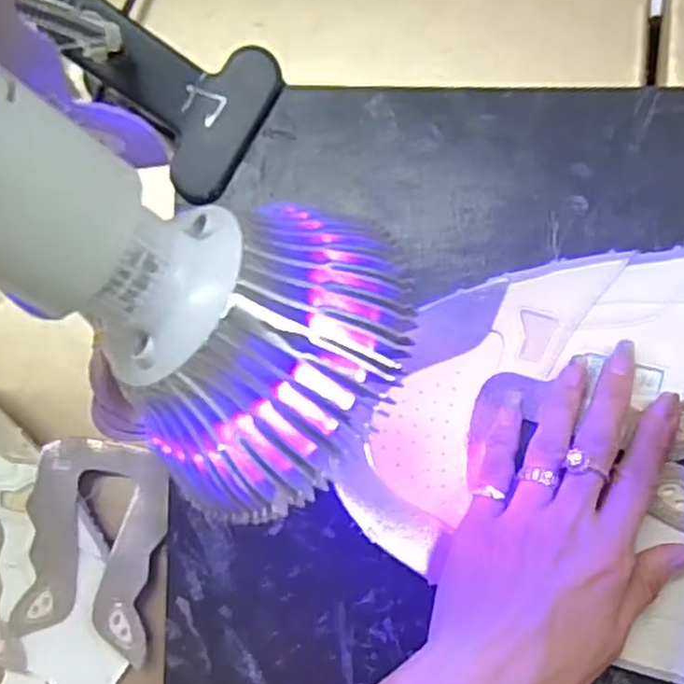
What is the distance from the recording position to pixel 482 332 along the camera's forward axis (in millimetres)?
328

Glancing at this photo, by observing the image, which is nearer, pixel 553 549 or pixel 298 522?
pixel 553 549

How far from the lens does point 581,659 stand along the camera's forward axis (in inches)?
10.43

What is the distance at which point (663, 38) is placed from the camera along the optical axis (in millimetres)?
377

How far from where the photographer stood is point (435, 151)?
359mm

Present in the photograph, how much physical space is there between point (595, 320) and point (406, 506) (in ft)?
0.38

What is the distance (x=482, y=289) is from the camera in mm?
324

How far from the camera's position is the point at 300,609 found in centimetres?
33.3

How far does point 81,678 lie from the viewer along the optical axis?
0.36 meters

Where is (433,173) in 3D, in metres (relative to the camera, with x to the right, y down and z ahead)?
(0.043, -0.072, 0.357)

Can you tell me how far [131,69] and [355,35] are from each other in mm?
109

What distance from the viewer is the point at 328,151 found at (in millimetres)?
368

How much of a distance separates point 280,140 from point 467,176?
0.288 feet

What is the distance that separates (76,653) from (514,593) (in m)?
0.23

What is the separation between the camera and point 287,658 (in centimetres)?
33.0

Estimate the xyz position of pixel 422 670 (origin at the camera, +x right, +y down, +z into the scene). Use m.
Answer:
(0.030, 0.124, 0.259)

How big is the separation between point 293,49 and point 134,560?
0.26m

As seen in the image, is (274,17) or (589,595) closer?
(589,595)

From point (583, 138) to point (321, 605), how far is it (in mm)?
242

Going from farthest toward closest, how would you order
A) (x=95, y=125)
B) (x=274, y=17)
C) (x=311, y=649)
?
1. (x=274, y=17)
2. (x=311, y=649)
3. (x=95, y=125)

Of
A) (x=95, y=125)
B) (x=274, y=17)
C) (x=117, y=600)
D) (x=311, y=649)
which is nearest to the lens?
(x=95, y=125)

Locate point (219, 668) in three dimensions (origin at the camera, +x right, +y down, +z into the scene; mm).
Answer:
(-59, 157, 335)
